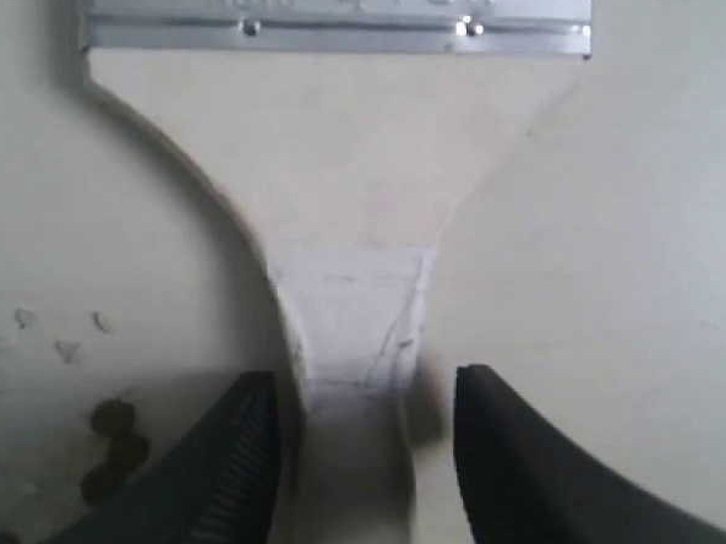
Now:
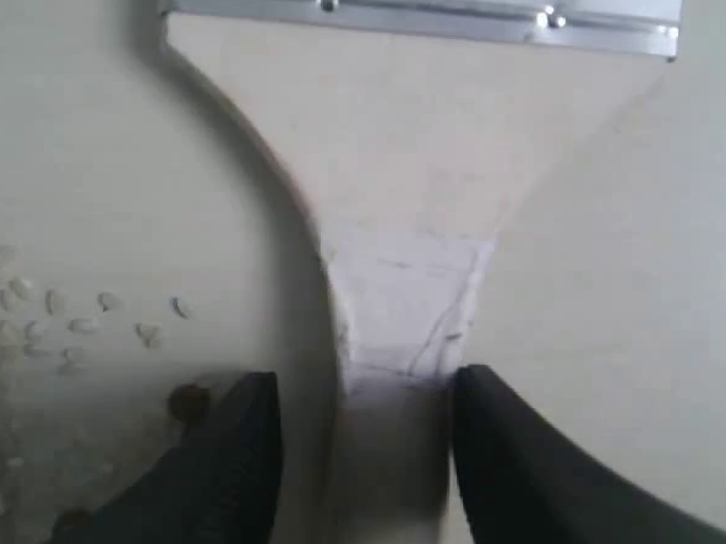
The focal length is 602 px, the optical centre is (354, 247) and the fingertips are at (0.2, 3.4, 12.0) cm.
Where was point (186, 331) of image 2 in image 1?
[110, 345]
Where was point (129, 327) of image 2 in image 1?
[48, 344]
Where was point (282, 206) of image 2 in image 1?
[218, 221]
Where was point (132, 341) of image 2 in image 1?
[52, 357]
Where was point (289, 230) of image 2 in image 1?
[228, 244]
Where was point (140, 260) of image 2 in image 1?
[57, 275]
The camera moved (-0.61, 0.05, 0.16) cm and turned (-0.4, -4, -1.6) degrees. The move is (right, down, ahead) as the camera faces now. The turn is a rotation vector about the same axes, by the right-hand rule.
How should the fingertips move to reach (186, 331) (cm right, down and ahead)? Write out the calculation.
In image 1: (110, 345)
Lens distortion: small
Corrected for the turn = (110, 345) rotated by (0.4, 4, 1.6) degrees = (155, 332)
Shift in x = 155 - 186 = -31 px
Pixels from centre = 155 - 354 = -199 px
Depth = (focal length · move right - pixels from centre · move ahead) / shift = (602 · (-0.61) - (-199) · 0.16) / (-31) = (-367.22 - (-31.84)) / (-31) = -335.38 / (-31) = 10.8 cm
Right of the camera = (x - centre x) · depth / focal length = (186 - 354) · 10.8 / 602 = -3.0 cm
Down from the camera = (y - centre y) · depth / focal length = (331 - 247) · 10.8 / 602 = 1.5 cm
Offset = (right, down, depth) - fingertips = (-3.0, 1.5, 10.8) - (0.2, 3.4, 12.0) = (-3.2, -1.9, -1.2) cm
Would closing now pinch that exact spot? no
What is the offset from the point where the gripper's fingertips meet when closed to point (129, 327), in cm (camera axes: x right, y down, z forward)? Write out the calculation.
In image 1: (48, 344)
Lens distortion: small, but the shift is too small to rely on once the turn is undone
Estimated depth ≈ 11.2 cm
Right of the camera = (x - centre x) · depth / focal length = (129 - 354) · 11.2 / 602 = -4.2 cm
Down from the camera = (y - centre y) · depth / focal length = (327 - 247) · 11.2 / 602 = 1.5 cm
Offset = (right, down, depth) - fingertips = (-4.2, 1.5, 11.2) - (0.2, 3.4, 12.0) = (-4.4, -1.9, -0.8) cm
Would closing now pinch that exact spot? no
